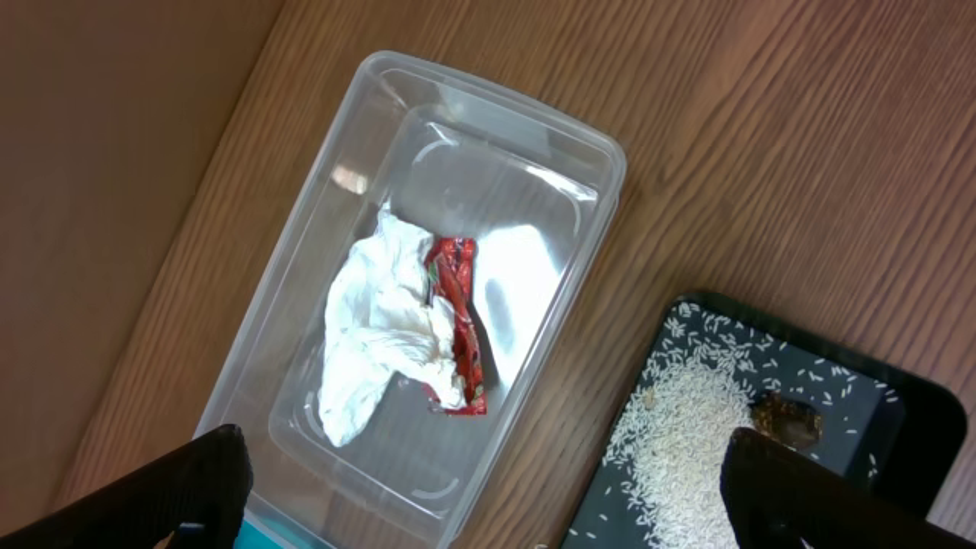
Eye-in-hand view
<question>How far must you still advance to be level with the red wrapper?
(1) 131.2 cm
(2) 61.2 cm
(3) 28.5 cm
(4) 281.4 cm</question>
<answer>(3) 28.5 cm</answer>
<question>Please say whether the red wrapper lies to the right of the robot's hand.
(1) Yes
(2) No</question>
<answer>(2) No</answer>
